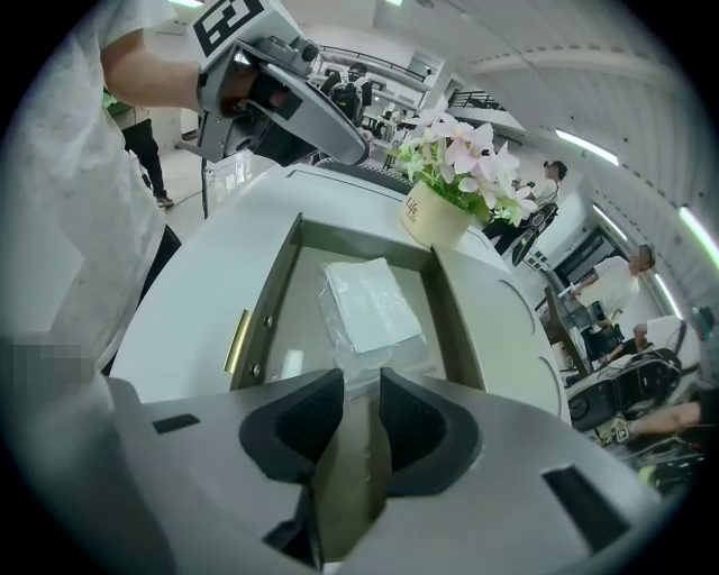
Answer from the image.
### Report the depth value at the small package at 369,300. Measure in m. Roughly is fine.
0.15 meters

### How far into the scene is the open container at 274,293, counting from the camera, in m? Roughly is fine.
0.12 meters

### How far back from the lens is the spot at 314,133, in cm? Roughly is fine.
10 centimeters

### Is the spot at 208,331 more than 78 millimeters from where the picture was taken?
yes

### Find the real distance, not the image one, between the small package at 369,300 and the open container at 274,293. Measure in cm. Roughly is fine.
8 centimeters

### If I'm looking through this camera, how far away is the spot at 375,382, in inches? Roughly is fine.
4 inches

